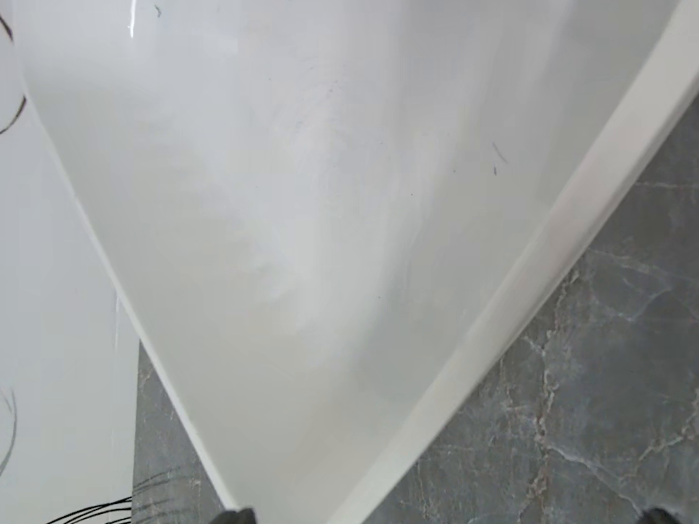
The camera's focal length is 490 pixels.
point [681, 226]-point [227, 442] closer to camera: Point [681, 226]
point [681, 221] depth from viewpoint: 12.7 centimetres
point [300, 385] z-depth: 23.6 centimetres
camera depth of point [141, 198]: 29.3 centimetres
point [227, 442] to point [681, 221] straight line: 18.4 centimetres
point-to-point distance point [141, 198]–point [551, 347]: 23.2 centimetres
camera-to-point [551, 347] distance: 16.4 centimetres
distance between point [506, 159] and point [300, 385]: 13.6 centimetres
